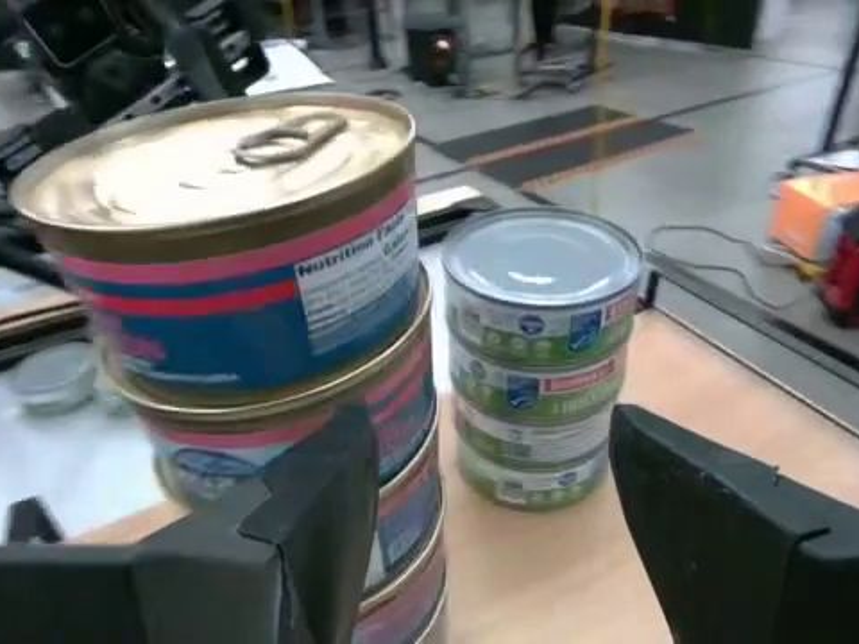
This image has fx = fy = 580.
From the plain silver lid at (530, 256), the jaws are off to the left as seen in the photo.
From the camera's view, the hand is located, with respect to the green-label tin at (521, 396), on the left.
The vertical direction in the picture that takes the plain silver lid to the green-label tin at (521, 396) is down.
